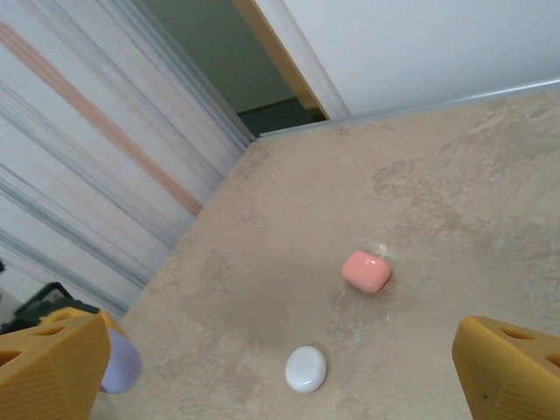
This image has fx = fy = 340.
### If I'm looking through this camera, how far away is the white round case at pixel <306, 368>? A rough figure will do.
15 in.

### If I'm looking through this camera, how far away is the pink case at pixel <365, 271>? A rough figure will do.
16 in.

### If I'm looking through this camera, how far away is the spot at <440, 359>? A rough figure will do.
13 in.

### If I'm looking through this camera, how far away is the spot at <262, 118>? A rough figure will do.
134 in.

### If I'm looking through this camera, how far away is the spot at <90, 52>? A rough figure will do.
29 in.

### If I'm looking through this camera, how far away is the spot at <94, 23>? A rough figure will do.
29 in.

